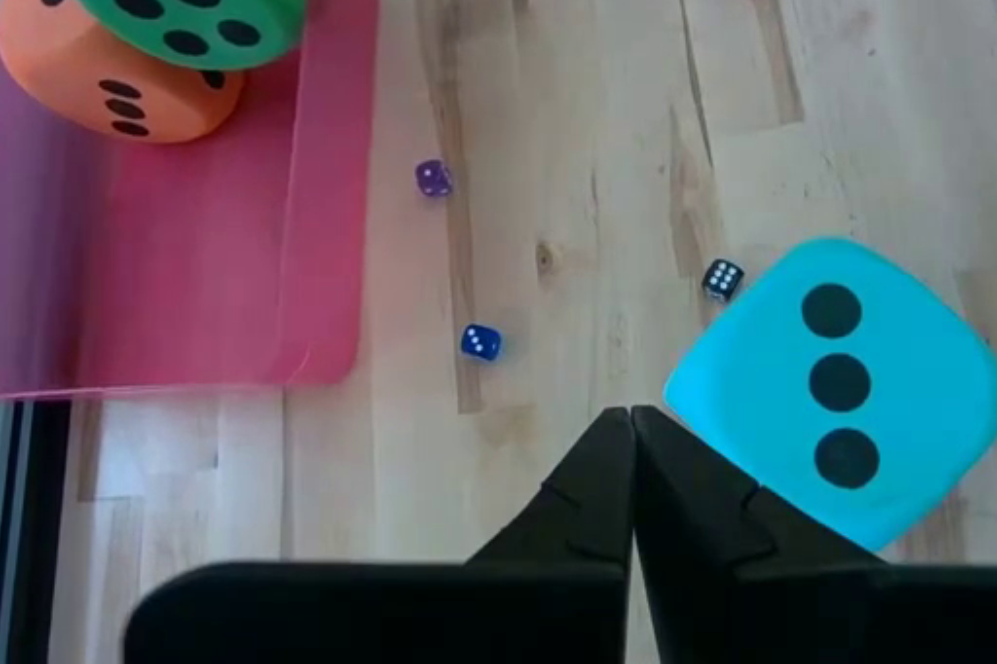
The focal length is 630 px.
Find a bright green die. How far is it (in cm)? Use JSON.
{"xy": [211, 14], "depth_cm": 27.8}
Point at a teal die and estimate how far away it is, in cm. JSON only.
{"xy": [838, 388], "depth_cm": 18.1}
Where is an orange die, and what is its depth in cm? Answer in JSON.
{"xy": [147, 100], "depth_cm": 32.1}
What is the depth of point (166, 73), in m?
0.32
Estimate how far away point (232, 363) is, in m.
0.33
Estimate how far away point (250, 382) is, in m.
0.30
